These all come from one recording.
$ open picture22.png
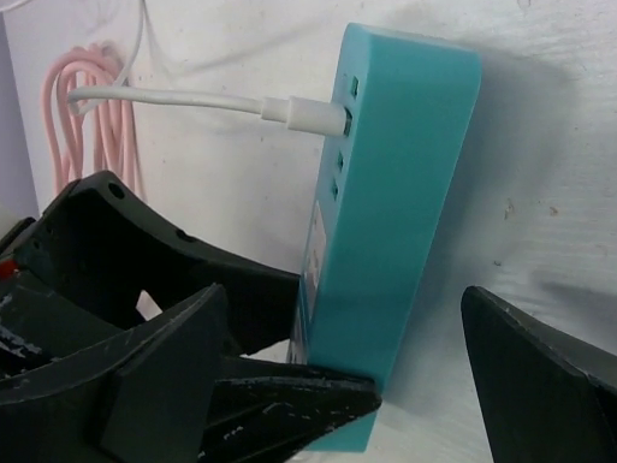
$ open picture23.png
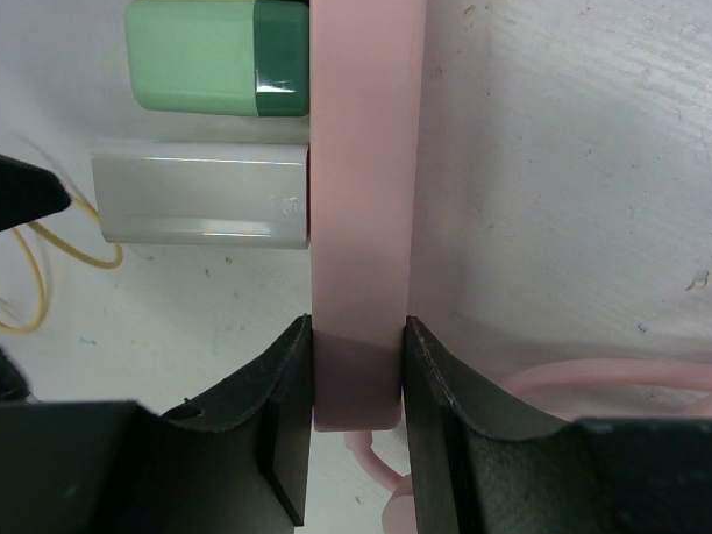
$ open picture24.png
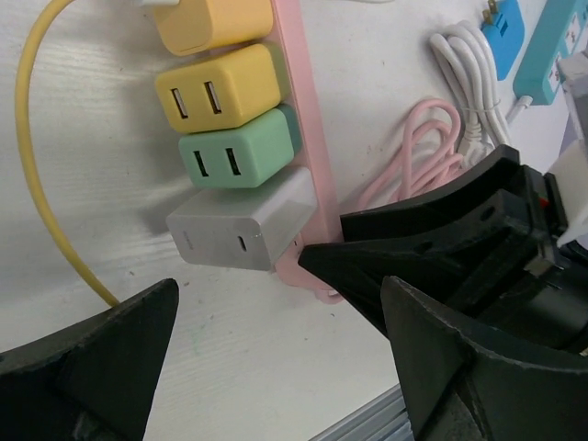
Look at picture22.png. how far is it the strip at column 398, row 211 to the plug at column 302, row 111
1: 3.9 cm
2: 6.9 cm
1: 3.9 cm

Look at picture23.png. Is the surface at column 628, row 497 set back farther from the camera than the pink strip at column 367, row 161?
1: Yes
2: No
2: No

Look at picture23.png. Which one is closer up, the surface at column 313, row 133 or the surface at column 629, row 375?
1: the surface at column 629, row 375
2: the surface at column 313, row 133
2: the surface at column 313, row 133

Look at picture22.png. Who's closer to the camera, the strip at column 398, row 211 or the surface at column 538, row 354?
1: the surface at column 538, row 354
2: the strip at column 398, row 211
1: the surface at column 538, row 354

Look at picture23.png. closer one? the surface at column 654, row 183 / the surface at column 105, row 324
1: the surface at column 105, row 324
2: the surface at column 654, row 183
2: the surface at column 654, row 183

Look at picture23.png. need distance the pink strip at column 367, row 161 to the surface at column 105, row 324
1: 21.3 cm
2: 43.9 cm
1: 21.3 cm

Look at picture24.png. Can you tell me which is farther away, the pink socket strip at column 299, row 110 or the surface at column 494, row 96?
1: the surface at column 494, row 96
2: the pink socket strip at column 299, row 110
1: the surface at column 494, row 96

